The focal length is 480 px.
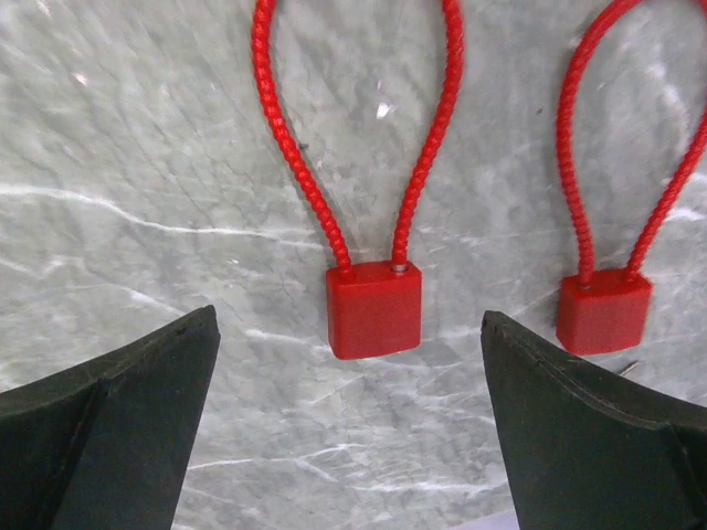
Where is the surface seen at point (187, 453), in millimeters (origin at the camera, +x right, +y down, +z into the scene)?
(-44, 50, 128)

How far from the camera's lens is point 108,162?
0.149m

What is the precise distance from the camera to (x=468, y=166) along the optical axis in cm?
16.8

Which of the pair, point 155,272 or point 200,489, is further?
point 200,489

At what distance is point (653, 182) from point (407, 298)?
4.28 inches

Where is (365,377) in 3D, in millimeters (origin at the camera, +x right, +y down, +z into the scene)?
(5, 50, 213)

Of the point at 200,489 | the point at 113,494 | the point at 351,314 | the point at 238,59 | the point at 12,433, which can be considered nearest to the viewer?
the point at 12,433

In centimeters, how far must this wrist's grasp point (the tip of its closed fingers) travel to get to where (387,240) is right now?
4.2

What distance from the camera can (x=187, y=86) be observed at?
14.1cm

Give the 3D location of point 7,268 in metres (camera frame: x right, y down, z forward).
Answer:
(-0.116, 0.001, 0.161)

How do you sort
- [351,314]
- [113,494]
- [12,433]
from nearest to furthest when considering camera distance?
[12,433], [113,494], [351,314]

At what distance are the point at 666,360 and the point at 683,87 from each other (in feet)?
0.471

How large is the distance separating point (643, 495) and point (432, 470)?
8.40 inches

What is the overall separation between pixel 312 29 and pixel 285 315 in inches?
4.04

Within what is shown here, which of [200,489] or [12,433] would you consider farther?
[200,489]

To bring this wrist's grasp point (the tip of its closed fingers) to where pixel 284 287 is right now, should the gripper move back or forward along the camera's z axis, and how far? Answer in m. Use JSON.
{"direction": "forward", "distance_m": 0.033}

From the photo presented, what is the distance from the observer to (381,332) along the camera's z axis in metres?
0.173

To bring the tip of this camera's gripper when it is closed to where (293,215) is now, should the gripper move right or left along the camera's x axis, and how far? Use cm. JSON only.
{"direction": "left", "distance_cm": 1.9}

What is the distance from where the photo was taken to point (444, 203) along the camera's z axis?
6.85 inches

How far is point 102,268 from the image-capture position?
167 millimetres

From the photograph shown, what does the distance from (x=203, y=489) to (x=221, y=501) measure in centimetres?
1.4

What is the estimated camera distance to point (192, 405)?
132 millimetres

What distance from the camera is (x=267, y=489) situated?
24.4 centimetres

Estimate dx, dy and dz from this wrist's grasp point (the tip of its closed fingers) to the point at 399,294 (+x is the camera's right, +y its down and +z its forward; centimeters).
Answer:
(1.8, -0.8, 2.0)

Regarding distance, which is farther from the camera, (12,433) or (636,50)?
(636,50)

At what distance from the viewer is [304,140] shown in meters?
0.154

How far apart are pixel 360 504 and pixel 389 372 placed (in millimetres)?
98
